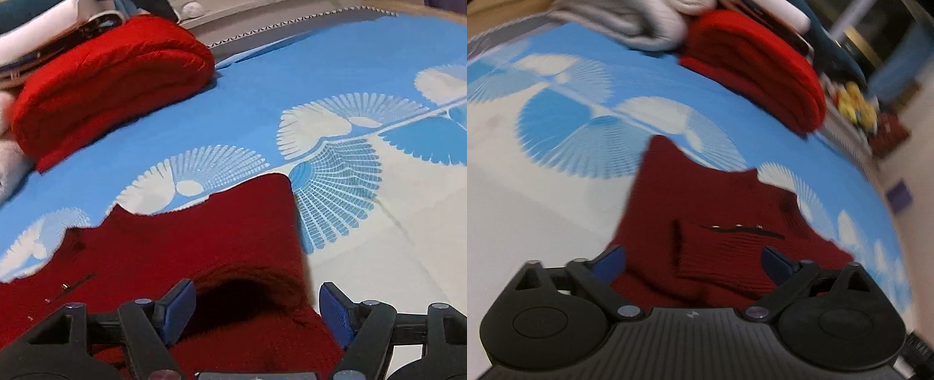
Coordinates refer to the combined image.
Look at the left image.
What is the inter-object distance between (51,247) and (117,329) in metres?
0.468

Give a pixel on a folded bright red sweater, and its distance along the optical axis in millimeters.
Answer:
[114,79], 673 millimeters

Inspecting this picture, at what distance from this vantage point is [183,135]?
60.0cm

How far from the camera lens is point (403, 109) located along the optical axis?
1.440 ft

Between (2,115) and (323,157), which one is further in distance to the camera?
(2,115)

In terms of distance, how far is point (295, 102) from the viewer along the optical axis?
55.9 centimetres

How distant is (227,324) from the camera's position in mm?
245

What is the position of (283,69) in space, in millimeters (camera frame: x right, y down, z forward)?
(116, -296, 722)

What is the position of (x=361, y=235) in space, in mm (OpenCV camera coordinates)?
(126, 44, 289)

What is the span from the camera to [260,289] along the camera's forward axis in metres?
0.250

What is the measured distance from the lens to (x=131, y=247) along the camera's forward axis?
0.358 metres

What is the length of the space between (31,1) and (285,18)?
3.074 ft

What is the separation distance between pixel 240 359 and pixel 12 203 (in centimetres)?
77.1

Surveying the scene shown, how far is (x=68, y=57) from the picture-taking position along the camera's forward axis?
65.9cm

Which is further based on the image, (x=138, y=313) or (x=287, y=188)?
(x=287, y=188)

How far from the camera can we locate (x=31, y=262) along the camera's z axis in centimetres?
45.1

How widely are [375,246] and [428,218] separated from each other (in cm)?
6.8

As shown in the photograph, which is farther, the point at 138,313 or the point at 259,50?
the point at 259,50
